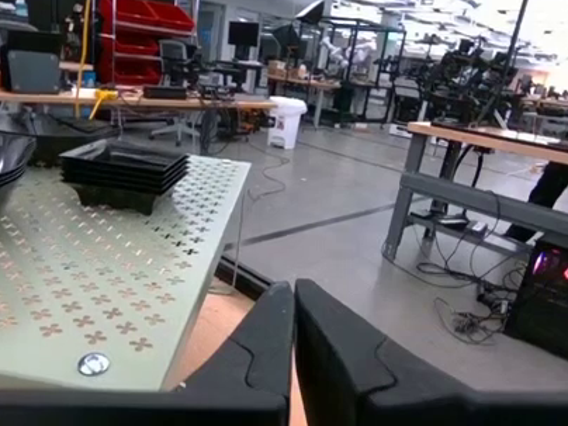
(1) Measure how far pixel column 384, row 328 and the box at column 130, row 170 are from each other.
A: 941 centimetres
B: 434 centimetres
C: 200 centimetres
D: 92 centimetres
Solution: C: 200 centimetres
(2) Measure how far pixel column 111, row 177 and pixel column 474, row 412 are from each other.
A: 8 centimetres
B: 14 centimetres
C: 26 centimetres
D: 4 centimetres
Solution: C: 26 centimetres
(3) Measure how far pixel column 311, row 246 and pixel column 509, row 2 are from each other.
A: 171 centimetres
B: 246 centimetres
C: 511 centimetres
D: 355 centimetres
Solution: D: 355 centimetres
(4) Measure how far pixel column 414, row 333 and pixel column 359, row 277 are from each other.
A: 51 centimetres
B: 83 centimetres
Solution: A: 51 centimetres
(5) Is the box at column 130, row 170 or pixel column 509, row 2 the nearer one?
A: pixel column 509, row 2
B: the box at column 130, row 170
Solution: B: the box at column 130, row 170
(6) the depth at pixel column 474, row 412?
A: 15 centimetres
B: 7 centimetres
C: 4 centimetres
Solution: C: 4 centimetres
